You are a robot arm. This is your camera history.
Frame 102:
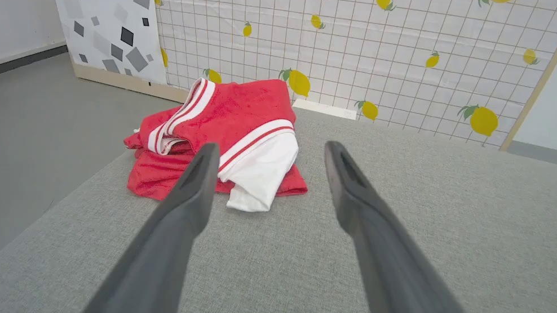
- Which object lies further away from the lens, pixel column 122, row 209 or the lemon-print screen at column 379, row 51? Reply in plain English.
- It would be the lemon-print screen at column 379, row 51.
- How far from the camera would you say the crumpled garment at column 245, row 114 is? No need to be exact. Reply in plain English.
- Maybe 13 in.
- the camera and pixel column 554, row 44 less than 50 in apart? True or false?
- True.
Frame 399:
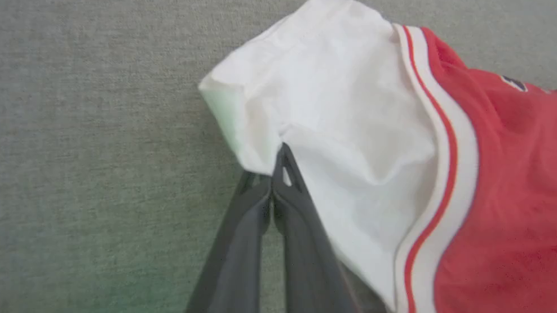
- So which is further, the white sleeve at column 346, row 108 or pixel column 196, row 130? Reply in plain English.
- the white sleeve at column 346, row 108
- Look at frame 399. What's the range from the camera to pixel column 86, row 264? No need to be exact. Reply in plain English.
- That's 4 in.
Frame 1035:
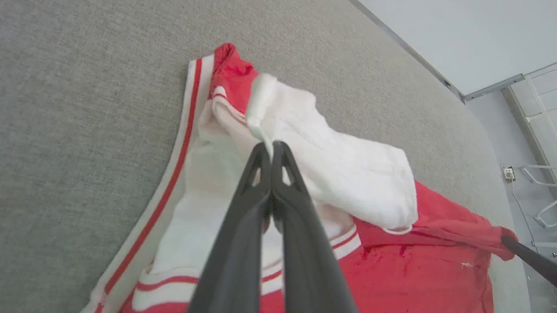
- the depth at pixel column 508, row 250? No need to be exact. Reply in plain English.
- Depth: 14 in.
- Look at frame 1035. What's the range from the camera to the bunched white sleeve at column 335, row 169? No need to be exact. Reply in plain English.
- It's 6 in away.
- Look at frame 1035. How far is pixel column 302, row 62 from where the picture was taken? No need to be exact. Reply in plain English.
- Around 10 in.
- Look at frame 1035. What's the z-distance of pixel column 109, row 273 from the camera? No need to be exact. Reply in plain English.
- 5 in or so.
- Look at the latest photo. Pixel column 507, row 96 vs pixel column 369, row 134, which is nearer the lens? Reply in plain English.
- Pixel column 369, row 134, by the look of it.
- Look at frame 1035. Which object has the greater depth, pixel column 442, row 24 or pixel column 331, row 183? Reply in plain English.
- That would be pixel column 442, row 24.
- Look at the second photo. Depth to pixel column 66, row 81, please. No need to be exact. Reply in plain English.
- 4 in or so.
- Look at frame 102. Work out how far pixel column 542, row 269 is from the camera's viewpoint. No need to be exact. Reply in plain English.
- It's about 10 in away.
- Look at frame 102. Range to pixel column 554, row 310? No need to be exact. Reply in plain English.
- 9 in.
